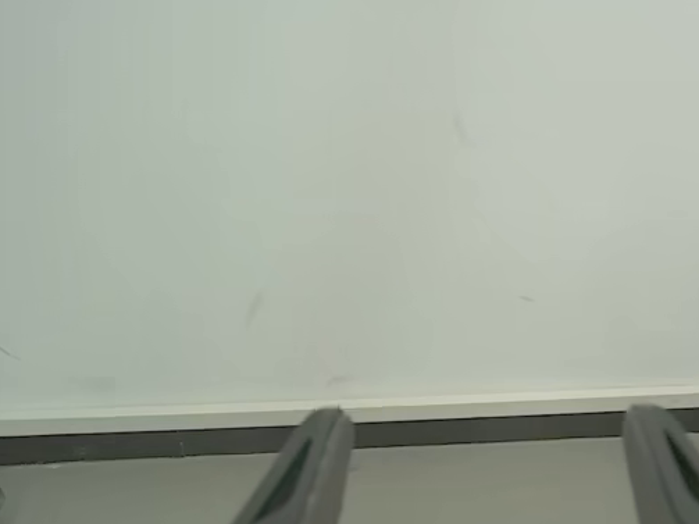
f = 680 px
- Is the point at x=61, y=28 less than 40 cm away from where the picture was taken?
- no
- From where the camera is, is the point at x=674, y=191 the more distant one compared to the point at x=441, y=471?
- no
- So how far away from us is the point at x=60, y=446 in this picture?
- 80.8 cm, roughly.
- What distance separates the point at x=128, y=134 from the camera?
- It's roughly 65.8 cm from the lens.
